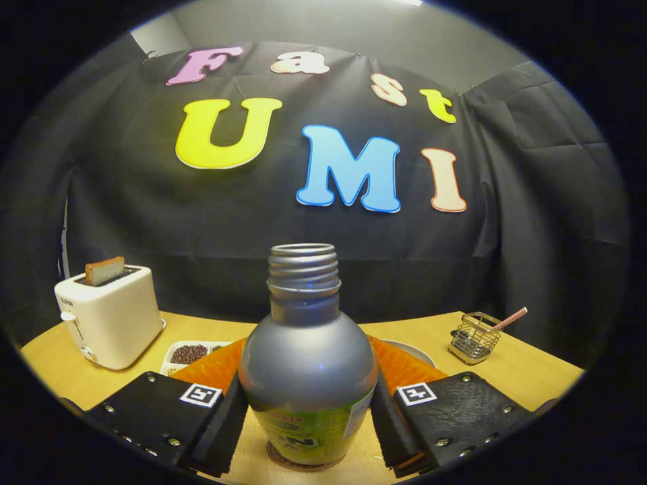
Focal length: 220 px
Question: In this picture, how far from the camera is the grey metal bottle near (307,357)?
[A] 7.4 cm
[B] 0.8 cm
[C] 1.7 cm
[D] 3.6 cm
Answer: A

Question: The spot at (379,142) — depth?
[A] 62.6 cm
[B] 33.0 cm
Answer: A

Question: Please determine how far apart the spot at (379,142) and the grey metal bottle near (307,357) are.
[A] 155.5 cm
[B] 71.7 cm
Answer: B

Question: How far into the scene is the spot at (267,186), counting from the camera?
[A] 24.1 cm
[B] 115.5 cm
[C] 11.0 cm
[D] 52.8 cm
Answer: D

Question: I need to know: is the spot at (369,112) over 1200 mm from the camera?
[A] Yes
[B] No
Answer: B

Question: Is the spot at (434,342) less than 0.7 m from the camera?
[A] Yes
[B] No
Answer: A

